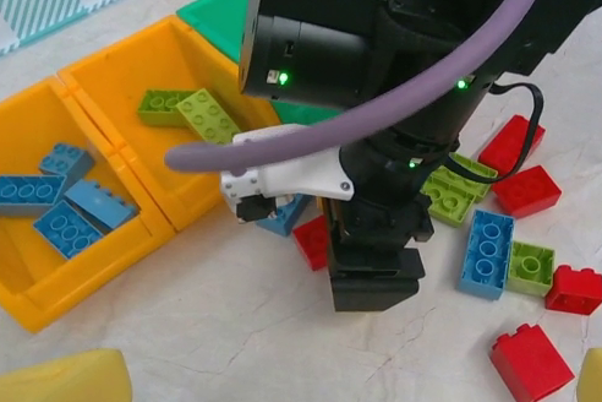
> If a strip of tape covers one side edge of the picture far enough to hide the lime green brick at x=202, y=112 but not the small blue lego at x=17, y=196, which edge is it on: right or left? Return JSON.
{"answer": "right"}
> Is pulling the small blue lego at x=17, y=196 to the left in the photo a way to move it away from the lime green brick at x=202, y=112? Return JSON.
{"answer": "yes"}
